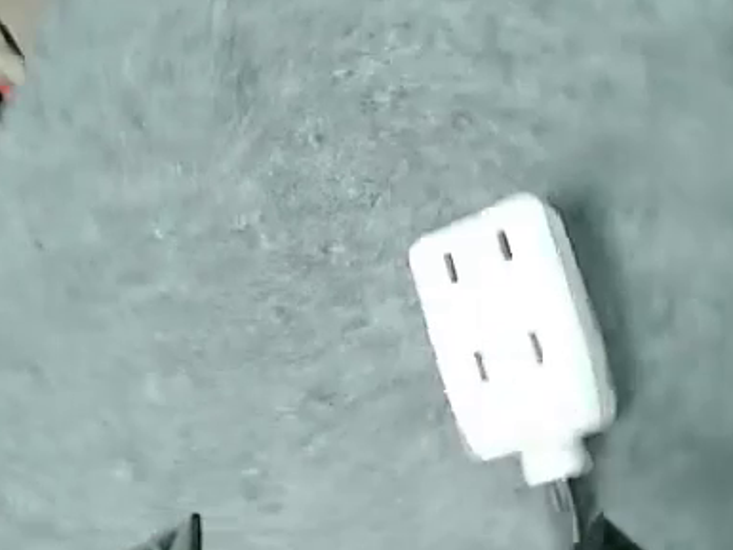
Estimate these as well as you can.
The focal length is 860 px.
Would the white outlet block go between two walls 7 centimetres apart? Reply YES or NO. -> YES
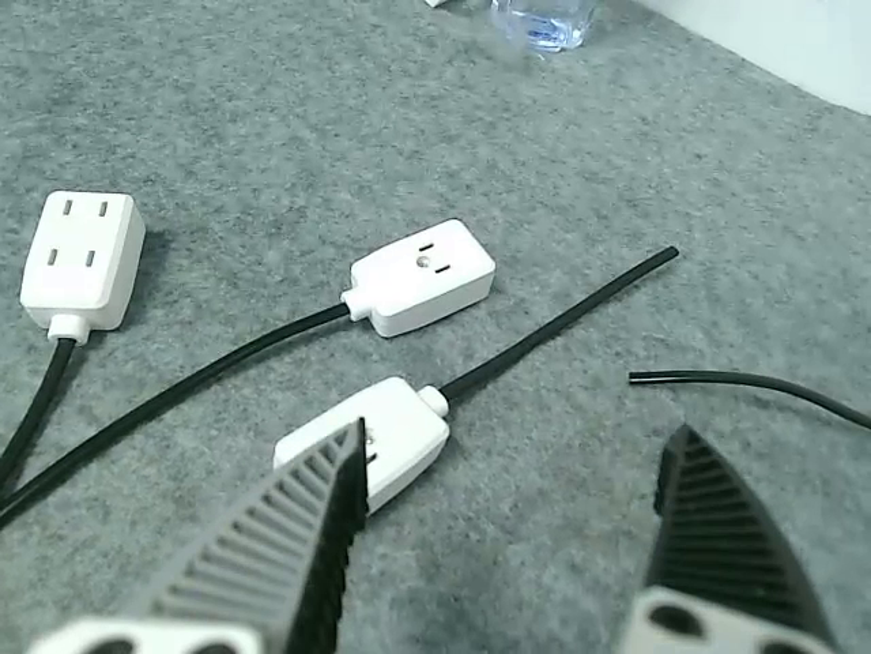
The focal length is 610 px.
Would the single-socket outlet at x=419, y=277 go between two walls 6 centimetres apart? Reply YES or NO. -> YES
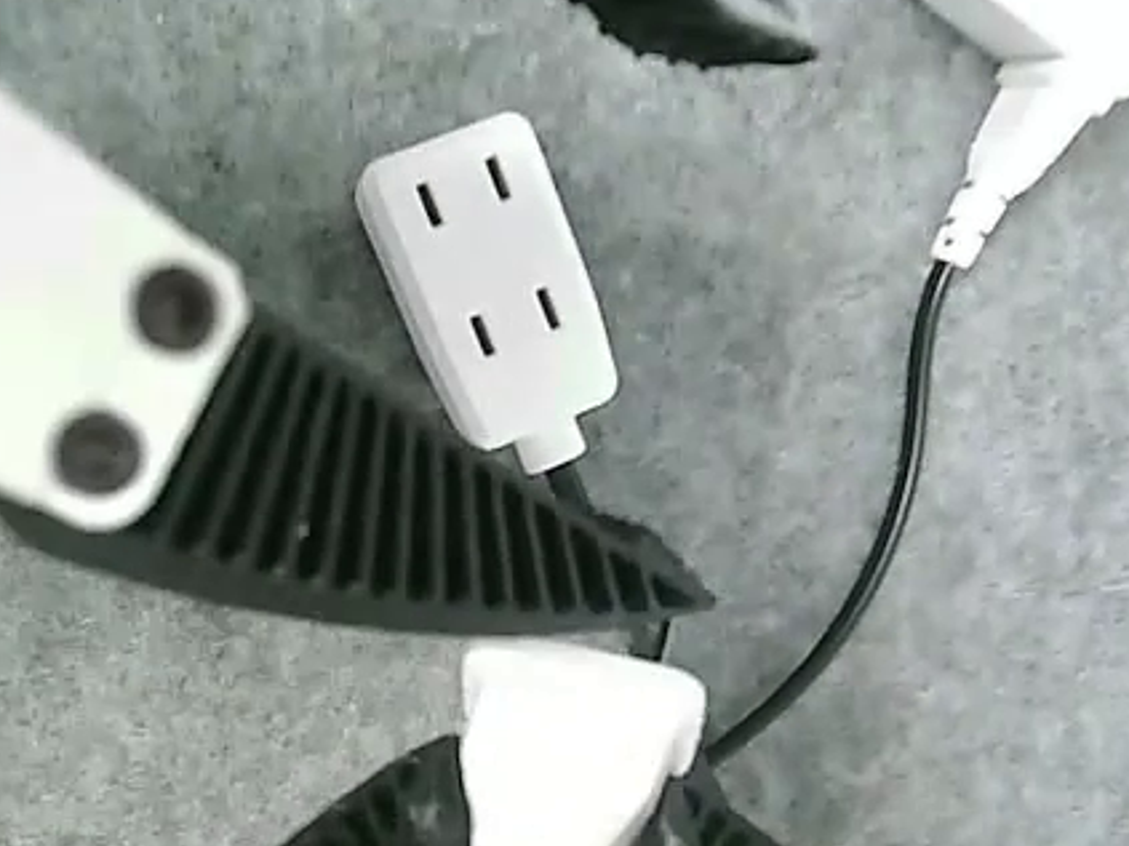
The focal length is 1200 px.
Would the white outlet socket go between two walls 7.6 centimetres apart? Reply YES or NO. -> YES
